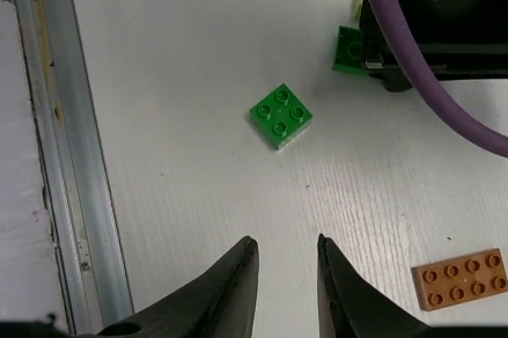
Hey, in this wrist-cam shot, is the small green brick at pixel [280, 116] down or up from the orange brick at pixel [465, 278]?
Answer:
Up.
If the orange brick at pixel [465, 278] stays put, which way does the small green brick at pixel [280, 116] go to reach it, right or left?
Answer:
Right.
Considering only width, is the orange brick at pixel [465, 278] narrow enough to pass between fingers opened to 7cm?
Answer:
Yes.
